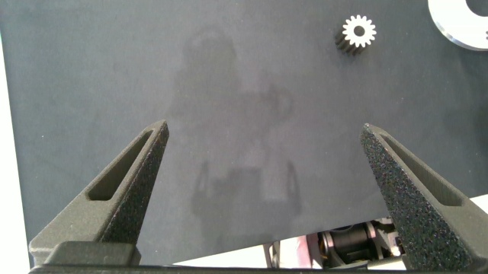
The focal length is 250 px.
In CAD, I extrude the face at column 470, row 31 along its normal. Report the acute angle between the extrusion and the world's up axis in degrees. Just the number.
2
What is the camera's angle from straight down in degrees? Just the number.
6
